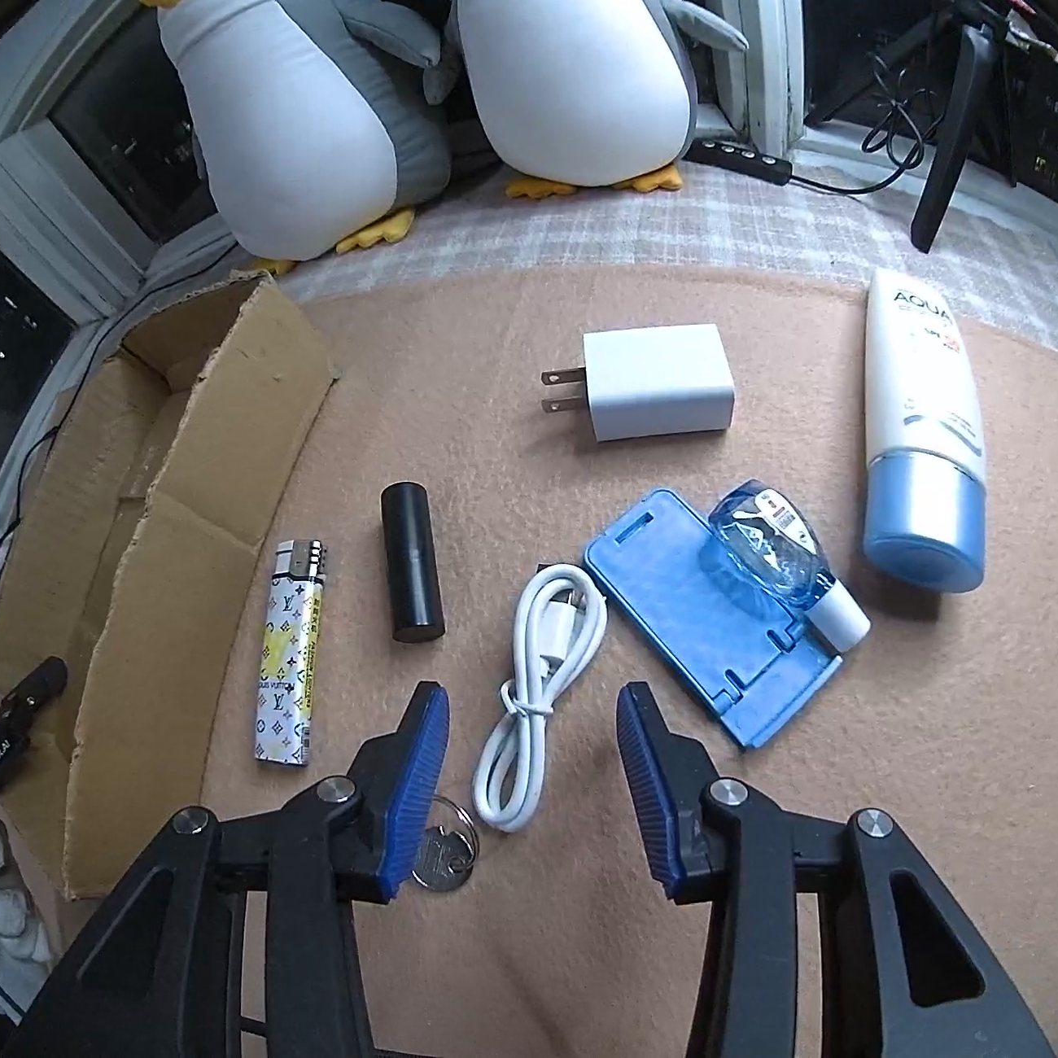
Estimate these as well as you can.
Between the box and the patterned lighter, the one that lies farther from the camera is the patterned lighter.
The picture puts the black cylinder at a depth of 16.0 centimetres.
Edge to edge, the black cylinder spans 1.6 centimetres.
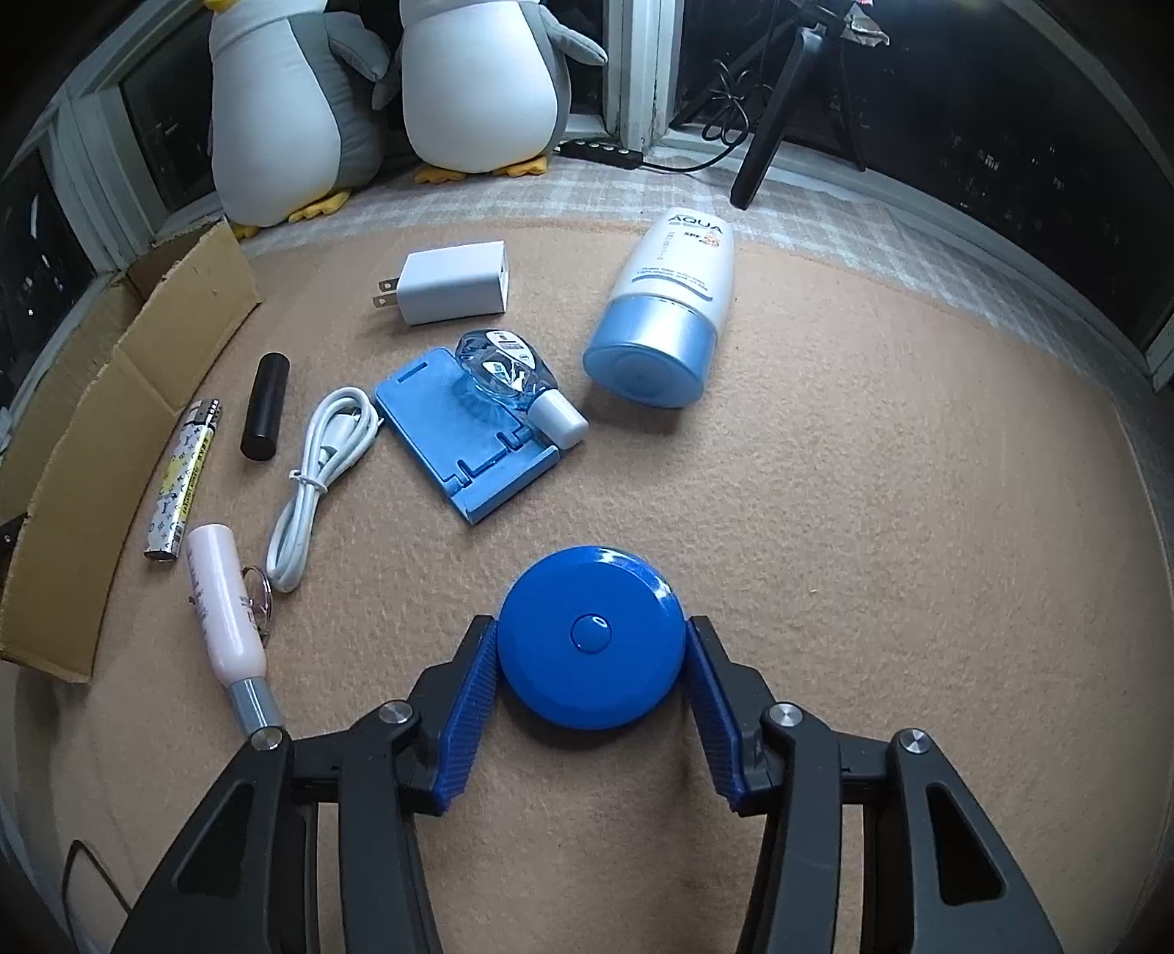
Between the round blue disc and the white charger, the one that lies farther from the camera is the white charger.
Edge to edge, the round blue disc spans 4.8 centimetres.
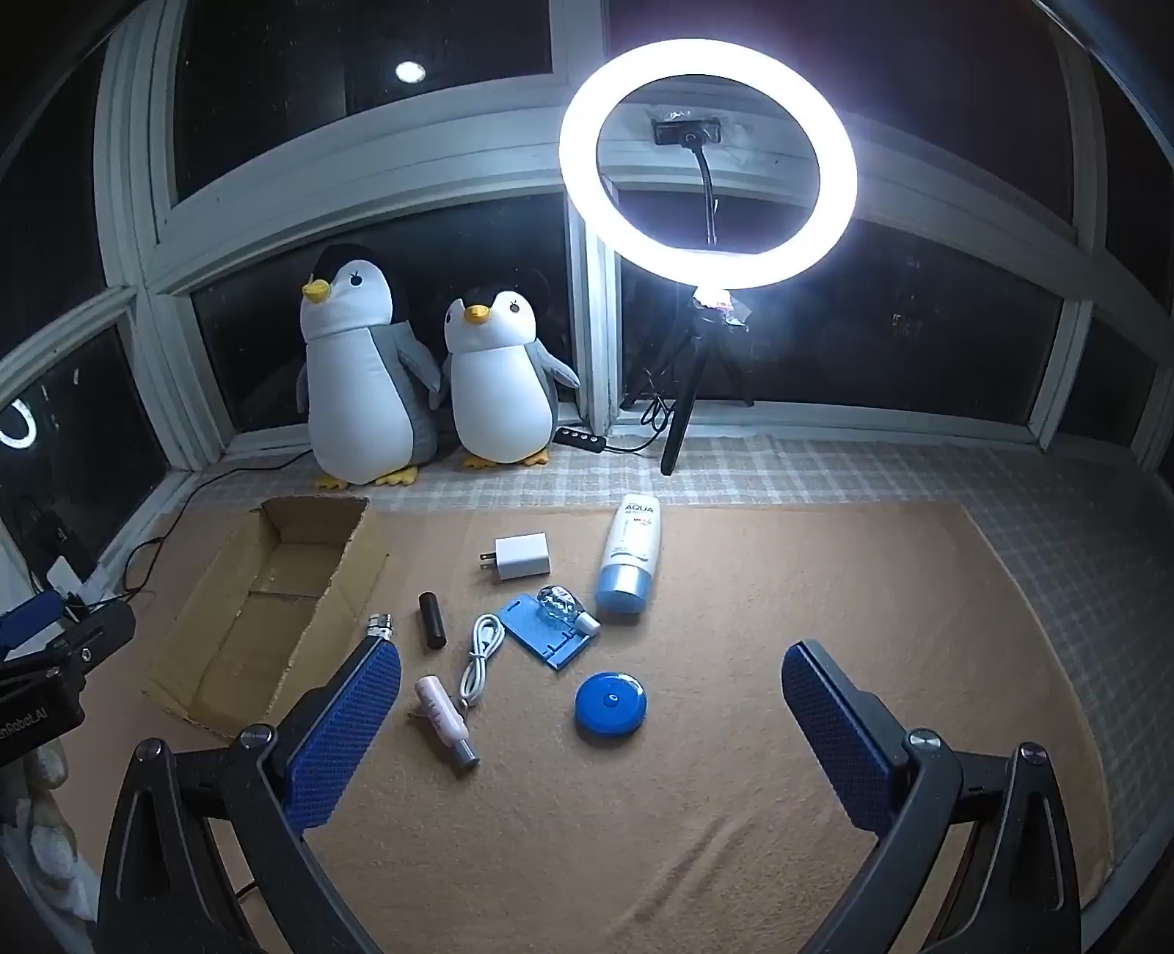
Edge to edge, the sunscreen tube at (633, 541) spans 4.6 centimetres.
